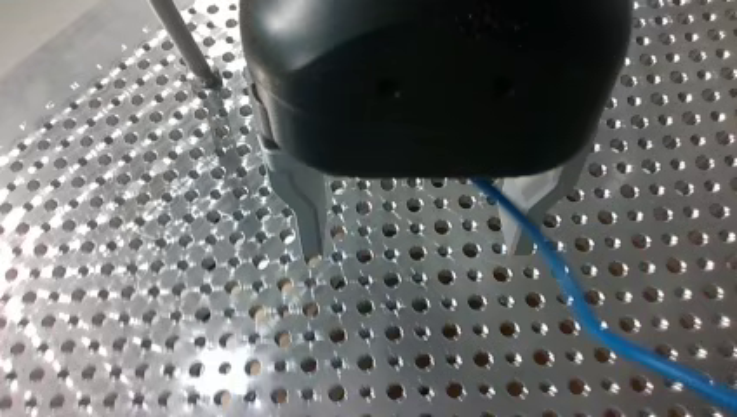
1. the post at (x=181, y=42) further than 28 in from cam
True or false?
False
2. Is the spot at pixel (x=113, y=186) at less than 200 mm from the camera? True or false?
False
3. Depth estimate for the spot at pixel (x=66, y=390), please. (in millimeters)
268 mm
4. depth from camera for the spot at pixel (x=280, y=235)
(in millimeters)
290 mm
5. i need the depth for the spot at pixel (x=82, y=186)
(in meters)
0.314 m
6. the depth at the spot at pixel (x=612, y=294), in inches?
10.3 in
